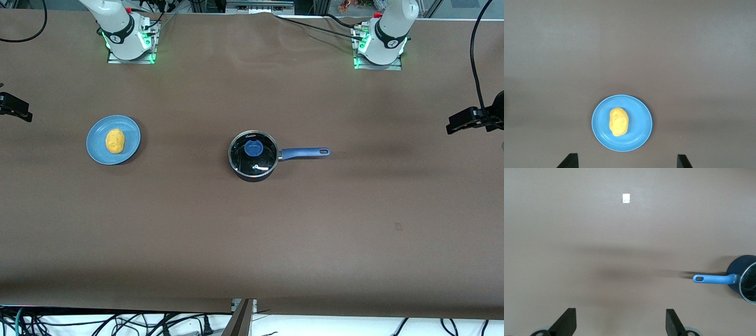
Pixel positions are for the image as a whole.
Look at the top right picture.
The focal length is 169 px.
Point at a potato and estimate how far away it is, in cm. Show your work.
Location: (618, 121)
Edges: (618, 107), (618, 136)
Apparent span = 136 − 107 = 29 px
Physical span ≈ 8.8 cm
Depth = focal length × physical span ÷ apparent span = 169 × 8.8 ÷ 29 = 51.3 cm
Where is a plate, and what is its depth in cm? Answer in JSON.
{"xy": [639, 135], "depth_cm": 56.6}
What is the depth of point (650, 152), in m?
0.590
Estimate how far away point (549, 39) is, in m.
0.512
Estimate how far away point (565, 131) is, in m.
0.578
